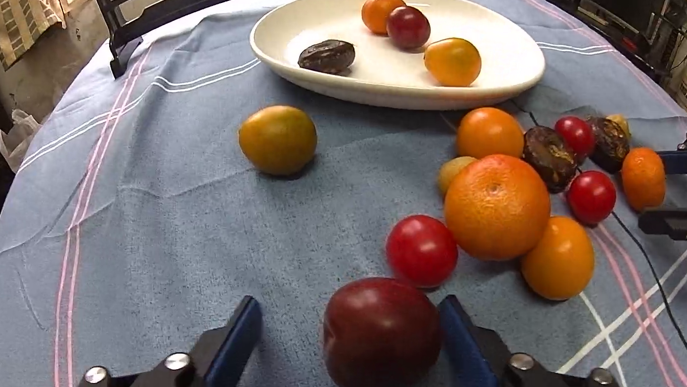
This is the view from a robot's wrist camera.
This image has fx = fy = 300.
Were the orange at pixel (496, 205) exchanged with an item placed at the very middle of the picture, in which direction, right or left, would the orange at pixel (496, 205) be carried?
left
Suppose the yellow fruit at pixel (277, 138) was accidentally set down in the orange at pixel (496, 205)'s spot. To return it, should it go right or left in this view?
left
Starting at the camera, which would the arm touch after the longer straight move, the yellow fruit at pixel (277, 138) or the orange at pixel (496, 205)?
the yellow fruit
